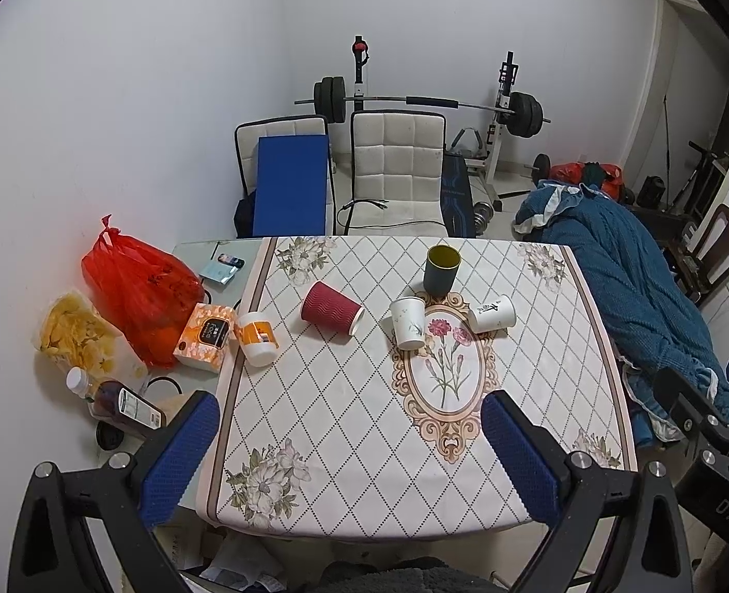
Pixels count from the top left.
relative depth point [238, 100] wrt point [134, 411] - 28.5 in
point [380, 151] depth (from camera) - 51.6 in
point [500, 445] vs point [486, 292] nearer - point [500, 445]
